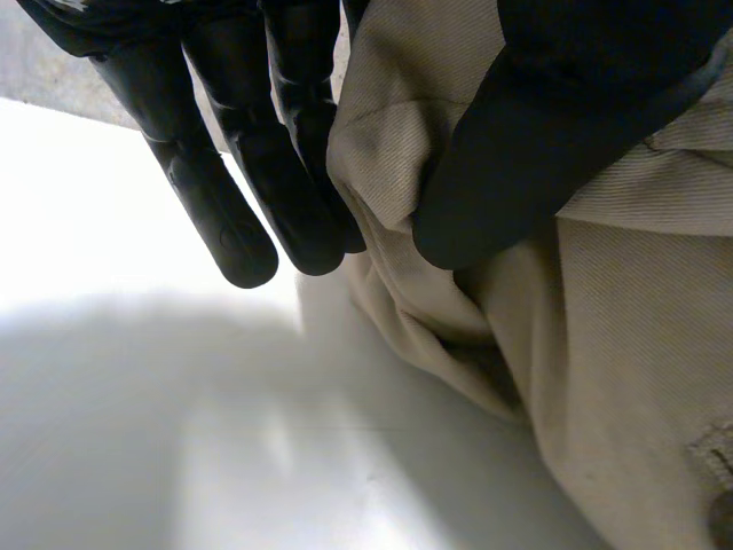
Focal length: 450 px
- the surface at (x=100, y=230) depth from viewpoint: 37 centimeters.
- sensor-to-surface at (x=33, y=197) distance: 37 centimeters.
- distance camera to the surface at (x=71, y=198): 39 centimeters.
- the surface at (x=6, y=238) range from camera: 32 centimeters.
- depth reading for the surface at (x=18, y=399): 23 centimeters.
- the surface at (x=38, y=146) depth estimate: 44 centimeters.
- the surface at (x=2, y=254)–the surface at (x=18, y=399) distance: 13 centimeters.
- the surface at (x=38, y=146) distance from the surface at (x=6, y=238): 17 centimeters.
